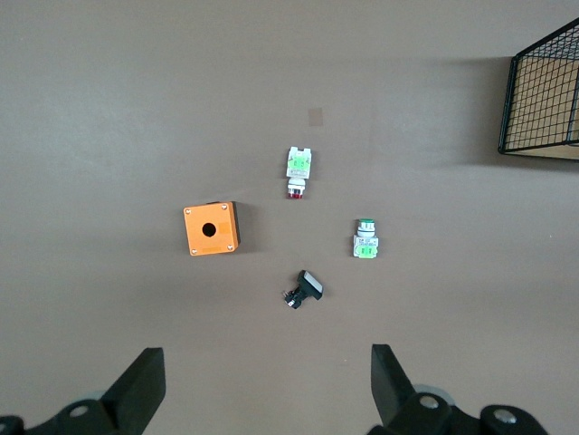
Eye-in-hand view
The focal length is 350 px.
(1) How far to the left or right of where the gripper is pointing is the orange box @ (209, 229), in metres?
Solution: left by 0.120 m
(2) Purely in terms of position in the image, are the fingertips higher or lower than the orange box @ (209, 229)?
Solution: lower
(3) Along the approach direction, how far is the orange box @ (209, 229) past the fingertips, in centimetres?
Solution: approx. 38.7 cm
